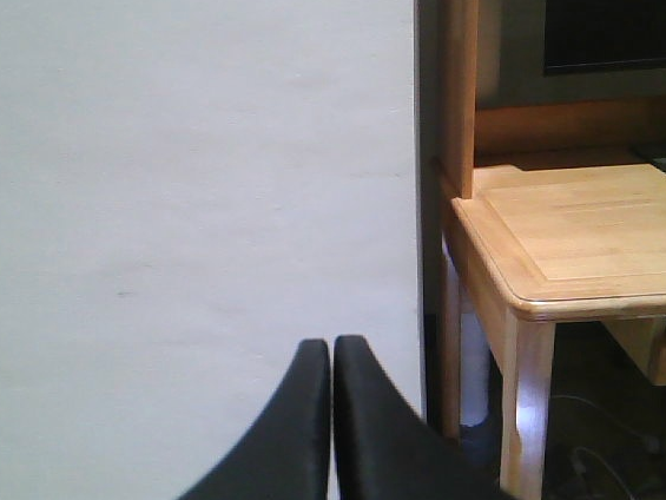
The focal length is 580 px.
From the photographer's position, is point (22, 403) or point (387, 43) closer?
point (387, 43)

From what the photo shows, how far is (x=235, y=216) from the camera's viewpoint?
841 millimetres

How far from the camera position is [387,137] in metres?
0.794

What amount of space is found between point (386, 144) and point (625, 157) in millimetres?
424

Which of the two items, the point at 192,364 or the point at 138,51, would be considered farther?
the point at 192,364

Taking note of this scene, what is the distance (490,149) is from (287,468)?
1.006 meters

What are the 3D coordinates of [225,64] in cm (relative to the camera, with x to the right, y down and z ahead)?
(-13.9, -24.2, 75.7)

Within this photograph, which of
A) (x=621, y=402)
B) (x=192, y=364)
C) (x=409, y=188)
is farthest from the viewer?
(x=621, y=402)

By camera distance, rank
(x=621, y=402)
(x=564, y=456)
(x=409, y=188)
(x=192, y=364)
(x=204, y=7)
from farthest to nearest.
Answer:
(x=621, y=402) → (x=564, y=456) → (x=192, y=364) → (x=409, y=188) → (x=204, y=7)

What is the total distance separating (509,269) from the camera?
24.66 inches

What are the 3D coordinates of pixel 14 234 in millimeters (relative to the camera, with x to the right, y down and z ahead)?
(-460, -23, 851)

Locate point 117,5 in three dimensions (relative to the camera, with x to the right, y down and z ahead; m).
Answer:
(-0.269, -0.306, 0.727)

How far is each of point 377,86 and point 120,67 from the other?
33.6 cm

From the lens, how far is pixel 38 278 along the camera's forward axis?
34.66 inches

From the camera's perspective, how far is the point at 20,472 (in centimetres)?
103.3

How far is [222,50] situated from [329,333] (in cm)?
44.4

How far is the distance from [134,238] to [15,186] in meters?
0.175

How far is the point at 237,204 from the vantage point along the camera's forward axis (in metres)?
0.833

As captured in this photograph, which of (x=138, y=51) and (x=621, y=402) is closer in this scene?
(x=138, y=51)

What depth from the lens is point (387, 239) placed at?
854mm

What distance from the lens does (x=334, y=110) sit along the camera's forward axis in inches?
30.71

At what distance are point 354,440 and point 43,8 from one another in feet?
2.657

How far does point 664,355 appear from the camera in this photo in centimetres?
60.2
